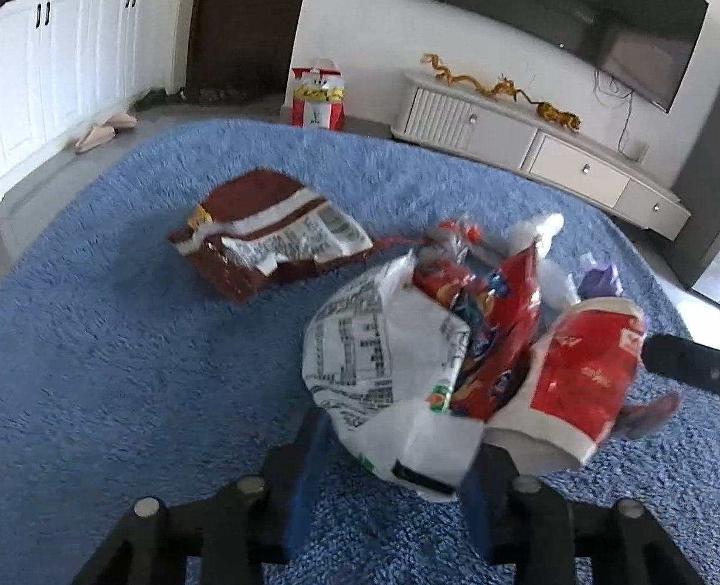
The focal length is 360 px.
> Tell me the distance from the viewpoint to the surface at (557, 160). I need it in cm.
146.3
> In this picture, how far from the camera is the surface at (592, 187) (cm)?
151.7
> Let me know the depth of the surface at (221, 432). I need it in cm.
13.4
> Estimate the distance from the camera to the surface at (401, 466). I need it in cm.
9.3
